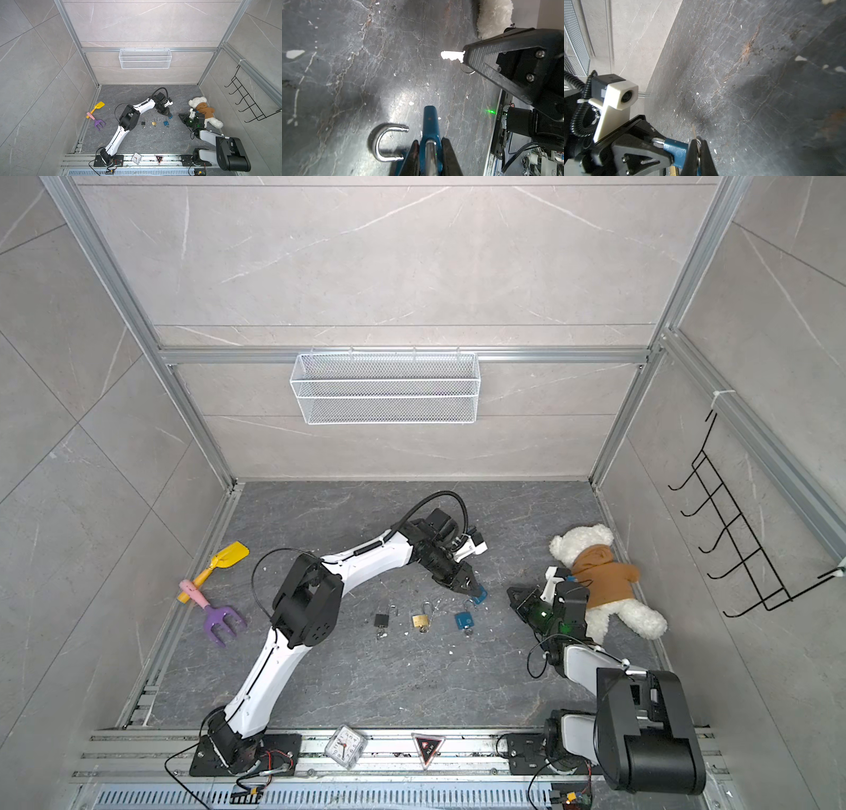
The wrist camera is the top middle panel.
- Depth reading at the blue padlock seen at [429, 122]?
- ~3.5 inches
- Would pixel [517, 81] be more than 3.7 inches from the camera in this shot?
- yes
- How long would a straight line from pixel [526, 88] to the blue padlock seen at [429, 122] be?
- ~3.8 inches
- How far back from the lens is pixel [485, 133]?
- ~11.9 inches
